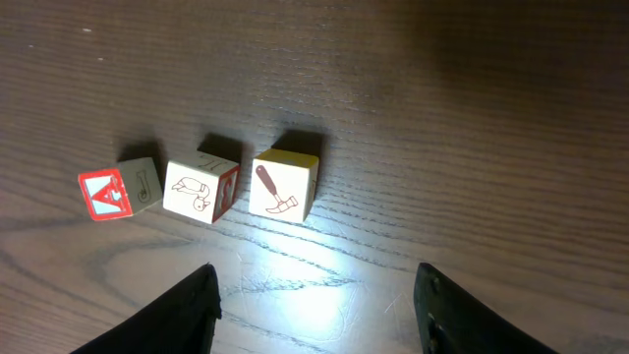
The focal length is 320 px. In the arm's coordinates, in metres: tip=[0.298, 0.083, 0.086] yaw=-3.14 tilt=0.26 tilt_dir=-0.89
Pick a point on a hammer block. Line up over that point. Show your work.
Hammer block: at (285, 187)
Spot straight below the gripper: (339, 198)
Error right in the image ≈ -0.026 m
Error up in the image ≈ 0.013 m
Image right, in the arm's axes = (cos(yaw), sin(yaw)) = (cos(-3.14), sin(-3.14)) = (-1.000, -0.002)
Image up, in the arm's axes = (-sin(yaw), cos(yaw)) = (0.002, -1.000)
Move = error right × image right + error up × image up = -0.026 × (-1.000, -0.002) + 0.013 × (0.002, -1.000) = (0.026, -0.013) m
New position = tip + move = (0.298, 0.083) + (0.026, -0.013) = (0.324, 0.070) m
Distance to move = √(0.026² + (-0.013)²) = 0.029 m
Lined up already (within 0.02 m)? 0.029 ≥ 0.02, so no
